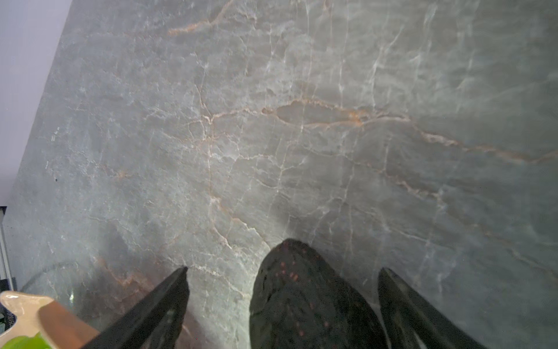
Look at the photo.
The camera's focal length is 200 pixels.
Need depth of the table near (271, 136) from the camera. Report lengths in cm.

15 centimeters

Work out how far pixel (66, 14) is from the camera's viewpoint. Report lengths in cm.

42 centimeters

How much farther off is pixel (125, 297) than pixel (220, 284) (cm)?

5 centimeters

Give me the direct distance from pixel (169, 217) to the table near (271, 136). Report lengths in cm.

13 centimeters

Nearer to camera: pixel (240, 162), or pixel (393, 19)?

pixel (393, 19)

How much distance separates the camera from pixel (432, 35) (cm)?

11 centimeters

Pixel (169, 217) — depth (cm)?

19 centimeters

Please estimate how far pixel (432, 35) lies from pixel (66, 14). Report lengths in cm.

67 centimeters

